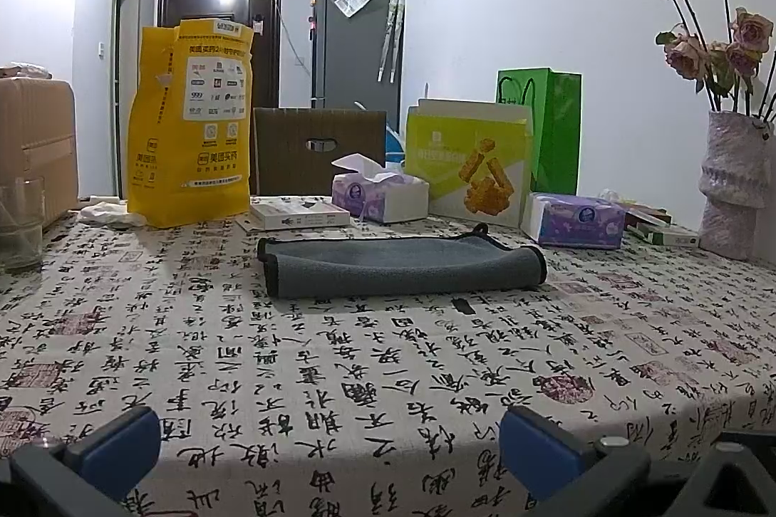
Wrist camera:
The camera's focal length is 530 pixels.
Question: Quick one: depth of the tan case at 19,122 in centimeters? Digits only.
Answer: 57.9

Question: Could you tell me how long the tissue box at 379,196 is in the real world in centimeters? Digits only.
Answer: 15.6

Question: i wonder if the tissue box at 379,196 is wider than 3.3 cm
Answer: Yes

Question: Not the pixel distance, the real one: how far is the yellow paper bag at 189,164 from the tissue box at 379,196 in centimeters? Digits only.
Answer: 27.9

